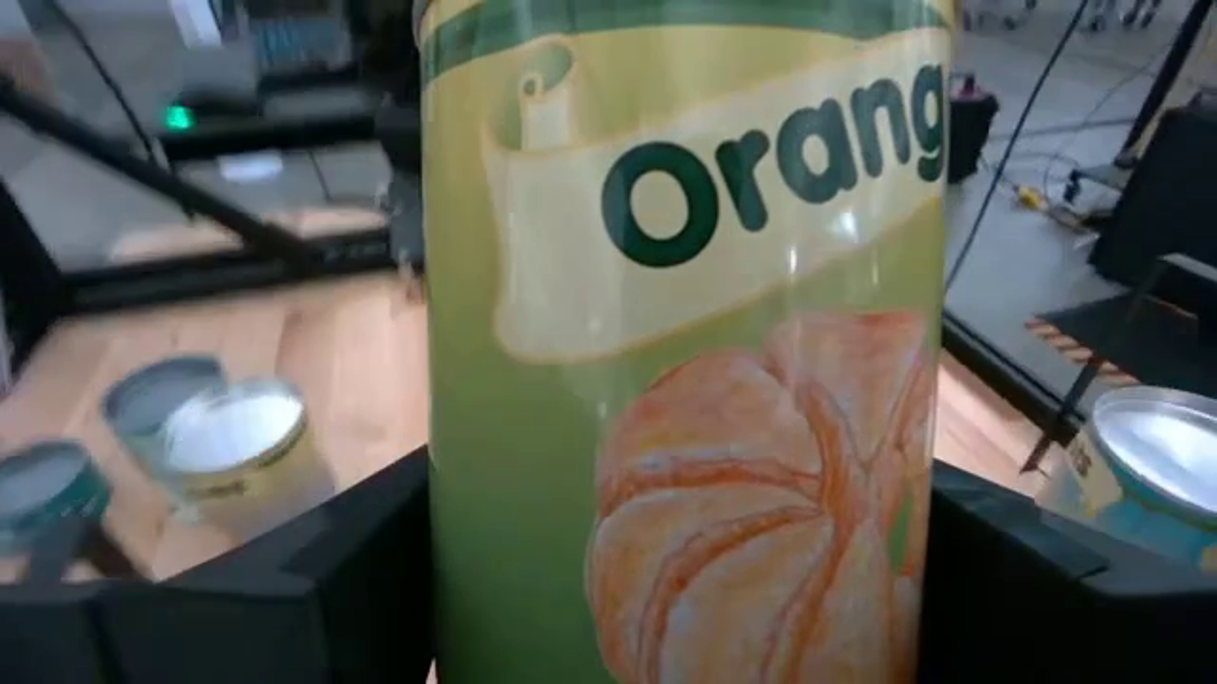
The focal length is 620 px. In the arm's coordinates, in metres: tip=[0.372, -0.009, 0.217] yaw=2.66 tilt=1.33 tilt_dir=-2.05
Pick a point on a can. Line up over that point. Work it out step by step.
Can: pixel (248, 468)
Spot straight below the gripper: below the picture
Gap right in the picture ≈ -0.180 m
Gap up in the picture ≈ 0.124 m
Picture right, in the arm's axes = (cos(yaw), sin(yaw)) = (cos(2.66), sin(2.66)) = (-0.886, 0.463)
Picture up, in the arm's axes = (-sin(yaw), cos(yaw)) = (-0.463, -0.886)
Move = gap right × picture right + gap up × picture up = -0.180 × (-0.886, 0.463) + 0.124 × (-0.463, -0.886) = (0.102, -0.193) m
Goal = tip + move = (0.372, -0.009) + (0.102, -0.193) = (0.474, -0.202) m
Length of the move = √(0.102² + (-0.193)²) = 0.218 m
Already lined up (within 0.02 m)? 0.218 ≥ 0.02, so no
